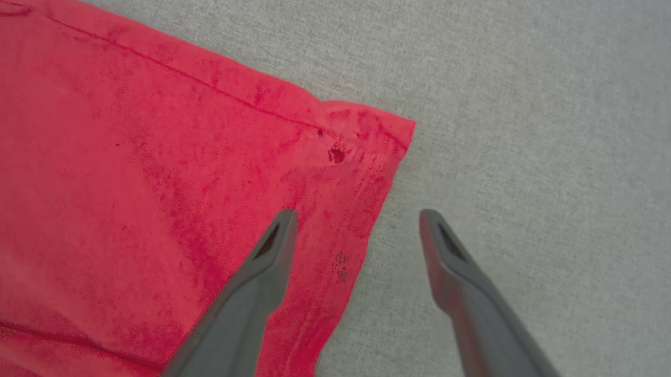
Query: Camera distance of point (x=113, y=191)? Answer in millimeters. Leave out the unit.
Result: 162
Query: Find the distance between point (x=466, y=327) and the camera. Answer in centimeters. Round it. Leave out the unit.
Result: 7
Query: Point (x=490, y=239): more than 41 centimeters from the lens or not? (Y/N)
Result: N.
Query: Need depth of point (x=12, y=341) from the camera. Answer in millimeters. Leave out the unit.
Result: 145
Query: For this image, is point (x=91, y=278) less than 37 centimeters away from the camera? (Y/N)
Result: Y.
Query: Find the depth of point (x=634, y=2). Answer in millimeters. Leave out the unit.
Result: 226
